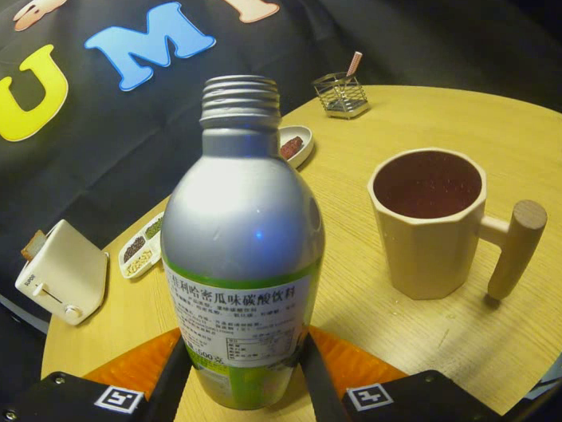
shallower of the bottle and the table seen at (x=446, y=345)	bottle
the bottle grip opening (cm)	5.7
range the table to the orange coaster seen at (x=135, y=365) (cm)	21.7
